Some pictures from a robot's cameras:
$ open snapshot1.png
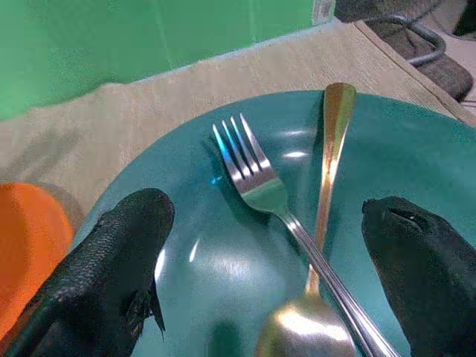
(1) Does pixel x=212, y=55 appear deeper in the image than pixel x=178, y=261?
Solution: yes
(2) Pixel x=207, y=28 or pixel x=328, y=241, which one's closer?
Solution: pixel x=328, y=241
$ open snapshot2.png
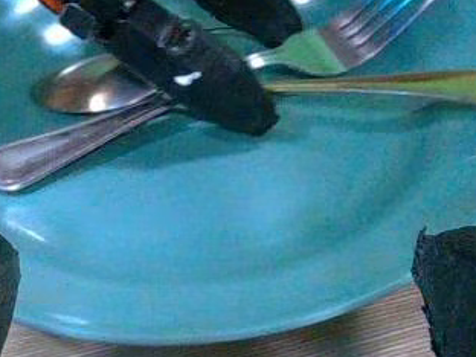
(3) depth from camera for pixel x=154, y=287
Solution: 16.8 cm
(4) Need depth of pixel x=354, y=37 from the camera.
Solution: 23.9 cm
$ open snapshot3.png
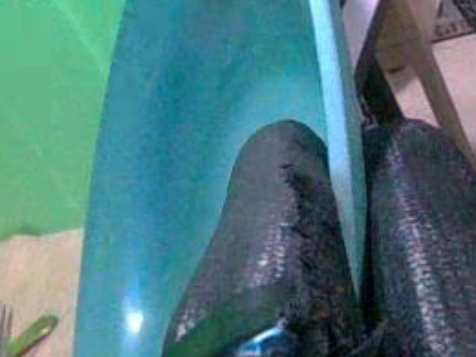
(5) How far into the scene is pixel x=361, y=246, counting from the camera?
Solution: 7.5 cm
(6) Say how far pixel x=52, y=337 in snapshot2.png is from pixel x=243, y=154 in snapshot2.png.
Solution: 8.8 cm
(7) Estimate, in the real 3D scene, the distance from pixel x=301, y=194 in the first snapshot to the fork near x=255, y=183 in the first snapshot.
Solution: 2.6 cm
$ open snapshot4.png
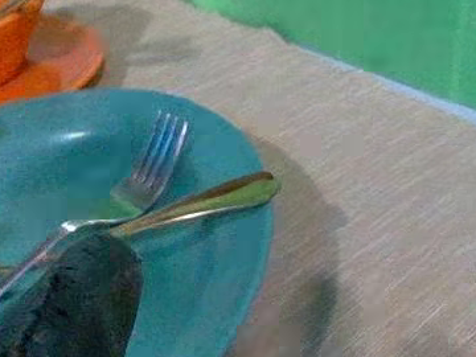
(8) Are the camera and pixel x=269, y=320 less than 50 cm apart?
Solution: yes
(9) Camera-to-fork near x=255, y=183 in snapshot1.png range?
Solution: 16.7 cm
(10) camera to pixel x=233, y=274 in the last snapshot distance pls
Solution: 18.3 cm
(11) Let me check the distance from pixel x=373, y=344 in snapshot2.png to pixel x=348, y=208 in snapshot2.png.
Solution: 4.1 cm
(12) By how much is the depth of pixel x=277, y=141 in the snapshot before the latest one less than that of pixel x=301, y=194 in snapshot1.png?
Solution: 8.3 cm
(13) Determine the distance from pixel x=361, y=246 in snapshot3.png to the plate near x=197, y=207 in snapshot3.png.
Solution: 16.1 cm
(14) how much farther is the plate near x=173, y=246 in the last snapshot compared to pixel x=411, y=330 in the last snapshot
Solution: 3.8 cm
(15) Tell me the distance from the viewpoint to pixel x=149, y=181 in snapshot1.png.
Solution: 16.4 cm
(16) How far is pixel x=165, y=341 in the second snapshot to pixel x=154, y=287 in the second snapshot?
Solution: 2.9 cm
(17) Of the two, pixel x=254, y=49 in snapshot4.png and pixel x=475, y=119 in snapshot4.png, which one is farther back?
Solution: pixel x=254, y=49 in snapshot4.png
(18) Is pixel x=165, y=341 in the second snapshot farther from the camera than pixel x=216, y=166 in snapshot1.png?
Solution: no
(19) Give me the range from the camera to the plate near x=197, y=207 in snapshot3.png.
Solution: 23.4 cm
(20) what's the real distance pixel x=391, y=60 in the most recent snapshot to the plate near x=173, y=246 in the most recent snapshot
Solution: 16.6 cm
